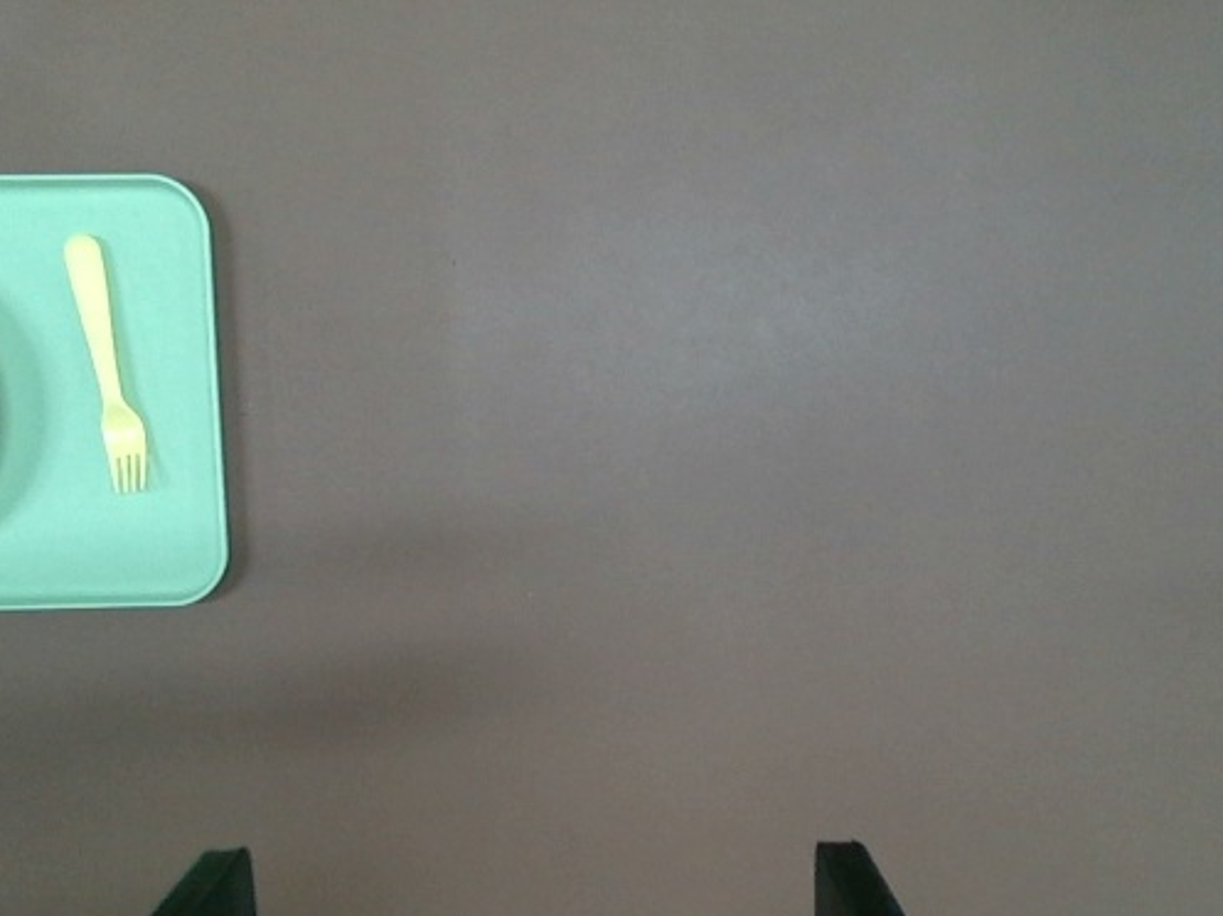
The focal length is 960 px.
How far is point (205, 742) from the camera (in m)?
0.62
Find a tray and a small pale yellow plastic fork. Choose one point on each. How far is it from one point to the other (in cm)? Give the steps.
Tray: pixel (43, 538), depth ≈ 59.9 cm
Small pale yellow plastic fork: pixel (87, 267), depth ≈ 57.9 cm
Difference in the image plane ≈ 17.1 cm
Depth difference = 59.9 - 57.9 = 2.0 cm
Total distance = √(difference in the image plane² + depth difference²) = √(17.1² + 2.0²) = 17.2 cm
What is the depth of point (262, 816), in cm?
62.9
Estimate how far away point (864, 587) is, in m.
0.63
